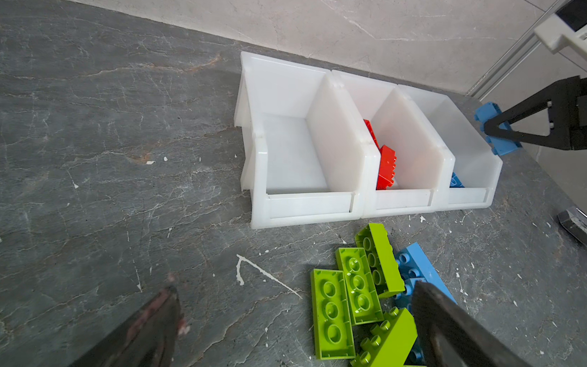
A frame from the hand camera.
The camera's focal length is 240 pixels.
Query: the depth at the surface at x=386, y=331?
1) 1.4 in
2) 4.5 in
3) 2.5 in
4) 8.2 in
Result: 4) 8.2 in
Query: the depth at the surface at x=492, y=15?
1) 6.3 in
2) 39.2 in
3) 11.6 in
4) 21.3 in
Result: 4) 21.3 in
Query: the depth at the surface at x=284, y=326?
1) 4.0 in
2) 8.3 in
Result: 2) 8.3 in
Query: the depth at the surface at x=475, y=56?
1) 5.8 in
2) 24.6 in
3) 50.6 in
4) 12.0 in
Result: 2) 24.6 in
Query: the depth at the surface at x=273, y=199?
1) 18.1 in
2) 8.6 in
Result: 2) 8.6 in
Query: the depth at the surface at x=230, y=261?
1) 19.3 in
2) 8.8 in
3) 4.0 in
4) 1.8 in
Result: 2) 8.8 in
